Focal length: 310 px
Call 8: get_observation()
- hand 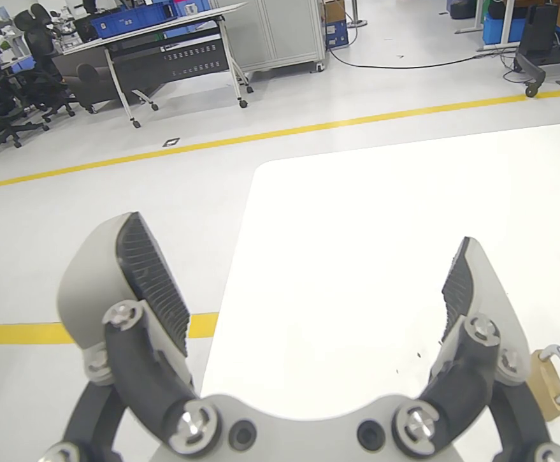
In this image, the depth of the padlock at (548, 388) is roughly 0.2 m.
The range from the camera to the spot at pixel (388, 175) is 0.4 m.
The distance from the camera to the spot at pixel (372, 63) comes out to 2.9 m.
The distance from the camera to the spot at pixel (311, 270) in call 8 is 0.4 m.
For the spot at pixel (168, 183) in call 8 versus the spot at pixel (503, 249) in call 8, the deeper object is the spot at pixel (168, 183) in call 8.
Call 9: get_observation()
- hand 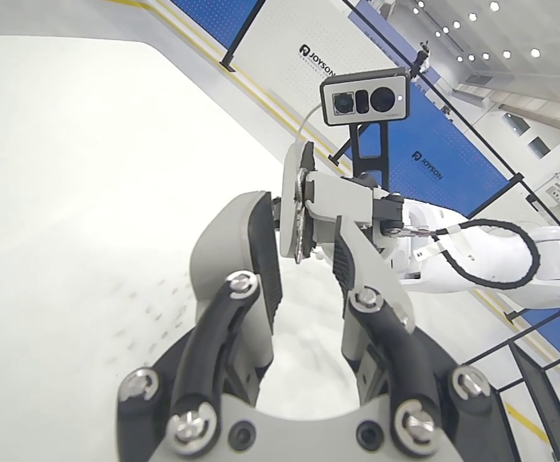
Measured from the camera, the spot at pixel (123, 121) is 0.4 m away.
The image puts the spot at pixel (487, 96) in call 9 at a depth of 6.2 m.
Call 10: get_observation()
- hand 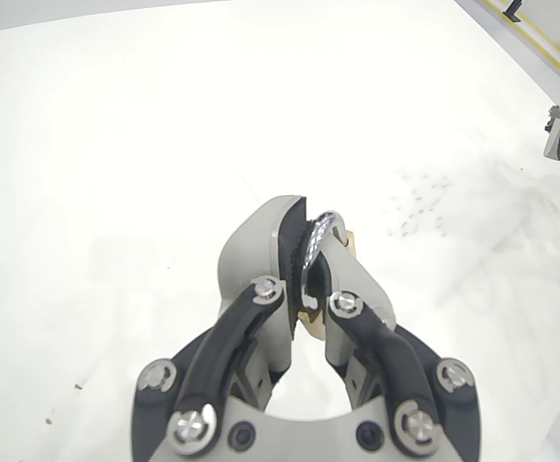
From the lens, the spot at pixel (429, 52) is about 0.4 m away.
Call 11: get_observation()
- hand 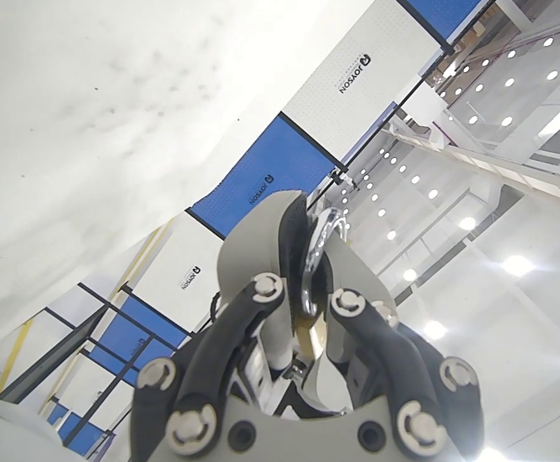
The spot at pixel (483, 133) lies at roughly 10.1 m from the camera.
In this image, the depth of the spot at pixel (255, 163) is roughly 3.3 m.
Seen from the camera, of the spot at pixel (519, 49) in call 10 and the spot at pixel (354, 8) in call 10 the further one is the spot at pixel (519, 49) in call 10.
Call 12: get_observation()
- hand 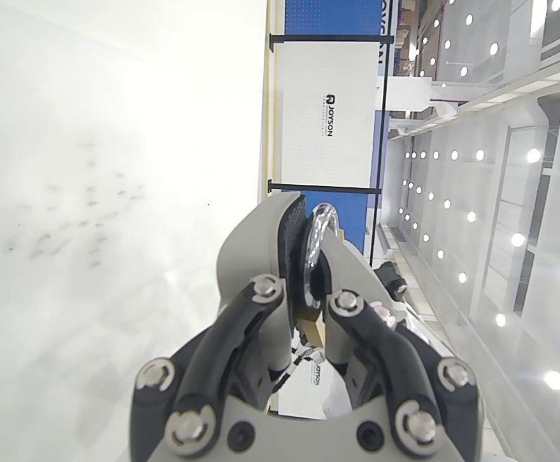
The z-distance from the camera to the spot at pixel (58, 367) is 0.2 m.
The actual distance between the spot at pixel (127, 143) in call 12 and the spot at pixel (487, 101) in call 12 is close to 11.6 m.
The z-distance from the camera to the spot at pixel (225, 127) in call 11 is 0.3 m.
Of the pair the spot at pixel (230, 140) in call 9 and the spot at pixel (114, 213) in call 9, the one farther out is the spot at pixel (230, 140) in call 9.
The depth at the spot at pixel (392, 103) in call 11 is 2.8 m.
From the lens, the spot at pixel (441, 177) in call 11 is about 10.5 m away.
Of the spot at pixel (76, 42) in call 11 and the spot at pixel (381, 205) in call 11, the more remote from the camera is the spot at pixel (381, 205) in call 11.
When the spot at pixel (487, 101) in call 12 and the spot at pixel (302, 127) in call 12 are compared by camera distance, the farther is the spot at pixel (487, 101) in call 12.
